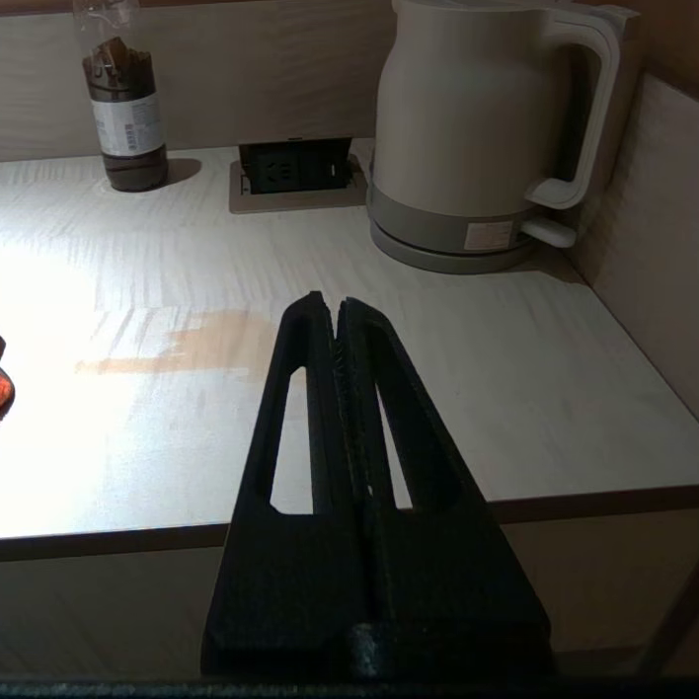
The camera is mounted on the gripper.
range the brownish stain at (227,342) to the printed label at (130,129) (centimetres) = 28.3
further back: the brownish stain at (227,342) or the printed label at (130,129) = printed label
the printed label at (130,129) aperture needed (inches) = 2.4
